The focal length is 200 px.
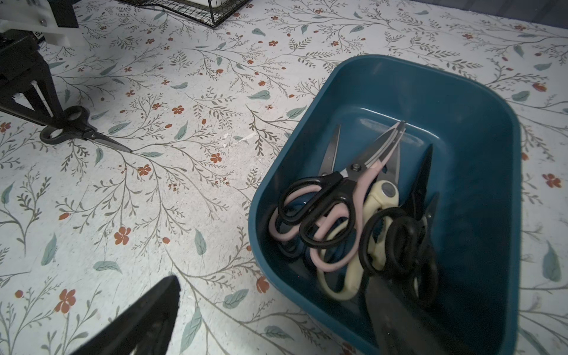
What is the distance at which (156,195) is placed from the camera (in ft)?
0.761

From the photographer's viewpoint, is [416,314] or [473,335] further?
[473,335]

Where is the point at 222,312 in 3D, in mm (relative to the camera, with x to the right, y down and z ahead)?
(-47, 115, 177)

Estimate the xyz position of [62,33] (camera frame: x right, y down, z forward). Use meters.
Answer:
(-0.264, -0.163, 0.246)

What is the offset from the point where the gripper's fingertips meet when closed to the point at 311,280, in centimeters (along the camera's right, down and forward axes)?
(3.1, 3.8, 8.2)

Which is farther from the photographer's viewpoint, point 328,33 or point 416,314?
point 328,33

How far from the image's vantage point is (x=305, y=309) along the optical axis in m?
0.119

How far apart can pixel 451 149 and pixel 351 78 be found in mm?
137

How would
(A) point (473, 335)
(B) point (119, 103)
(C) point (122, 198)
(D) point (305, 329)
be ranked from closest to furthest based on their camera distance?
(A) point (473, 335) < (D) point (305, 329) < (C) point (122, 198) < (B) point (119, 103)

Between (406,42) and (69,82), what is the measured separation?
1.895 feet

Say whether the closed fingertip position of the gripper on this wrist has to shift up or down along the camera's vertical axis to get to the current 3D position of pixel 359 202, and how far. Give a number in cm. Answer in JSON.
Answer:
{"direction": "up", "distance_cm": 2.6}

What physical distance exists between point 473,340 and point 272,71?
345mm

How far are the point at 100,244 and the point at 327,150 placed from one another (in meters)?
0.266

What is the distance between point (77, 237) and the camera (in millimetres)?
212

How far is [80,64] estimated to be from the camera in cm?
35.6

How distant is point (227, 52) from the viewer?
352mm

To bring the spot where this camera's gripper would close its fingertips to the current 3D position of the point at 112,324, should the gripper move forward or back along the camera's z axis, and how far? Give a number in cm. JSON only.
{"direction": "back", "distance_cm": 2.8}

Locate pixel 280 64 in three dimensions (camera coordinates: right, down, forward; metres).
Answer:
(0.008, -0.170, 0.330)

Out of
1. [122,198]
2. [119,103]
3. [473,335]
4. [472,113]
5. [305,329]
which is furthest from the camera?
[119,103]

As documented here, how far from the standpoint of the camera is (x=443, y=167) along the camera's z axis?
22.4 cm

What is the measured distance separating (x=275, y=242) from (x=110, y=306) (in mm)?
161

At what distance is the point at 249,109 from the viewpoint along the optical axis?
287 millimetres

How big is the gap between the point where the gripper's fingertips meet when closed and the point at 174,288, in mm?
48

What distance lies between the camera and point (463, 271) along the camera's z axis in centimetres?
15.2

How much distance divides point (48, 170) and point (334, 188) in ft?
1.157

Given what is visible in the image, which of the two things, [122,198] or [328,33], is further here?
[328,33]

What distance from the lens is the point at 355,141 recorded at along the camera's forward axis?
0.249 meters
